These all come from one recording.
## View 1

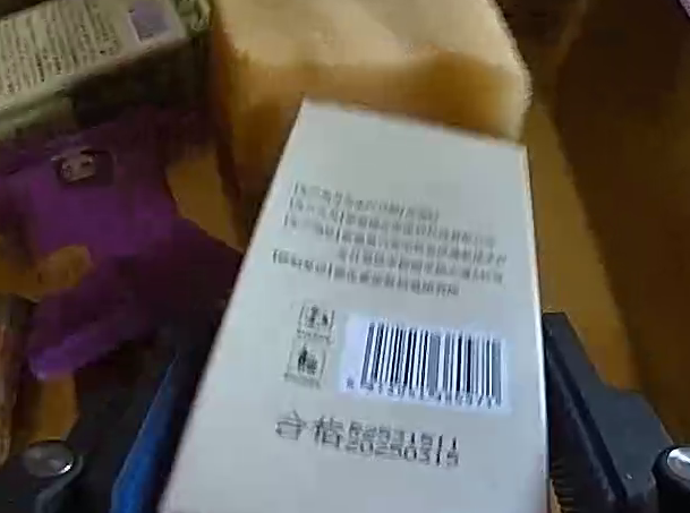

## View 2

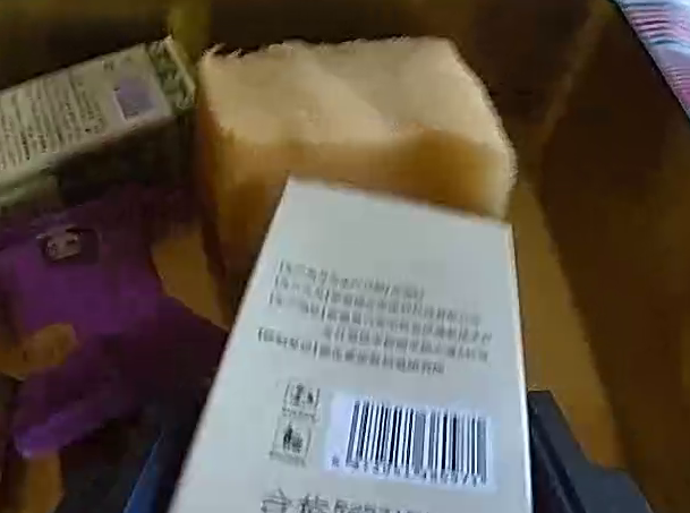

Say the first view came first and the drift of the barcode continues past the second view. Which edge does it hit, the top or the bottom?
The bottom

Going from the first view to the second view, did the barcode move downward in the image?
Yes

